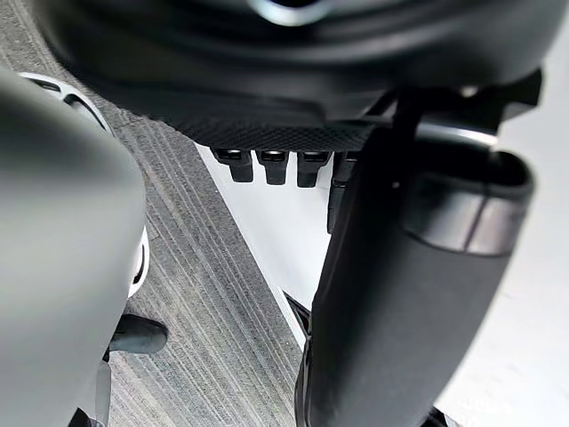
Give me the range from the camera to the point at (28, 283).
Approximately 122 mm.
Which object, the point at (242, 154) or the point at (31, 52), has more distance to the camera?
The point at (31, 52).
What's the camera's distance to the point at (11, 288)?
Approximately 115 mm.
For this image, determine the depth of the point at (9, 173).
Approximately 125 mm.
